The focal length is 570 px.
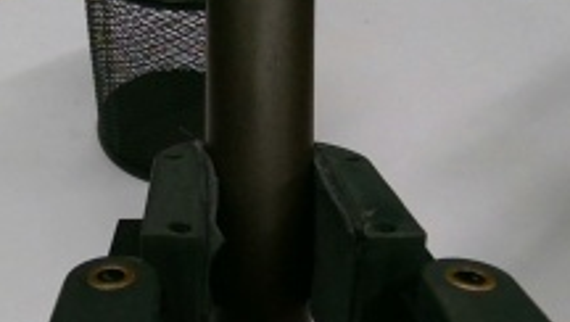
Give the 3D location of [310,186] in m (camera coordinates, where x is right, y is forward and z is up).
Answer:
(0.004, 0.090, -0.004)

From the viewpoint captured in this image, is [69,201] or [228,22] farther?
[69,201]

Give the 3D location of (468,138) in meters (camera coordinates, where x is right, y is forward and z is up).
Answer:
(0.097, 0.321, 0.011)

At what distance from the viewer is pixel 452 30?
0.397 meters

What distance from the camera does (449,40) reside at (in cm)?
38.8

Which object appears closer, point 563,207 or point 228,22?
point 228,22

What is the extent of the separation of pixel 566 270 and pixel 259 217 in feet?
0.739

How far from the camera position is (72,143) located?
27.6cm

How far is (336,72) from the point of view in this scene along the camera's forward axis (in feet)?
1.139

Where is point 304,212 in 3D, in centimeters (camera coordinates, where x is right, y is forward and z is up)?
(0.3, 8.8, -0.8)

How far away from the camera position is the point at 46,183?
10.06 inches

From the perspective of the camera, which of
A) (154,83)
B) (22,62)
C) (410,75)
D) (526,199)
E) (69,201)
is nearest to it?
(154,83)

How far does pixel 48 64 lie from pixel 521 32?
0.306m

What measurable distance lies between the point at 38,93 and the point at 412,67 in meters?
0.219

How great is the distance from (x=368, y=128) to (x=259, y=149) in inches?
9.28

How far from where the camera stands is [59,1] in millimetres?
362

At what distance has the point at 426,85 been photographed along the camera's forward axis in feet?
1.146

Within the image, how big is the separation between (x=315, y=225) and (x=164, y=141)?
0.172 meters

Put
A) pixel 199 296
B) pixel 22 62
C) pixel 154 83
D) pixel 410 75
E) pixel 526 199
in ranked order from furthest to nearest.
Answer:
pixel 410 75, pixel 22 62, pixel 526 199, pixel 154 83, pixel 199 296

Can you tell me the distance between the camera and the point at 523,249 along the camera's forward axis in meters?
0.271

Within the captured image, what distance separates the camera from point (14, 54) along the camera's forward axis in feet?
1.049

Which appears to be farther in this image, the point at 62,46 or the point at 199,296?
the point at 62,46
